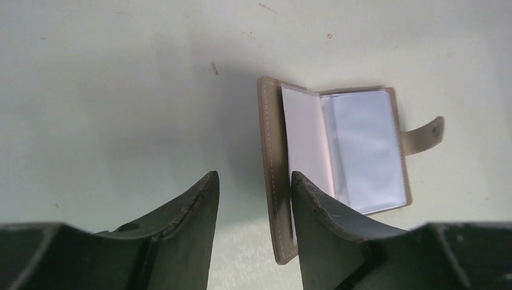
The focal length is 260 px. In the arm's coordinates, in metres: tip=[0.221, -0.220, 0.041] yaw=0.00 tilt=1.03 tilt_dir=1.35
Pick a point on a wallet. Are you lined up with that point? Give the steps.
Wallet: at (333, 137)
Where the gripper would land if lowered straight down: (254, 176)
Gap right in the picture ≈ 0.078 m
Gap up in the picture ≈ 0.031 m
Picture right, in the arm's axes = (cos(yaw), sin(yaw)) = (cos(0.00), sin(0.00)) = (1.000, 0.000)
Picture up, in the arm's axes = (-sin(yaw), cos(yaw)) = (0.000, 1.000)
Move = gap right × picture right + gap up × picture up = 0.078 × (1.000, 0.000) + 0.031 × (0.000, 1.000) = (0.078, 0.031) m
Goal = tip + move = (0.221, -0.220) + (0.078, 0.031) = (0.299, -0.189) m
Distance to move = √(0.078² + 0.031²) = 0.084 m
Lined up (within 0.02 m)? 0.084 ≥ 0.02, so no
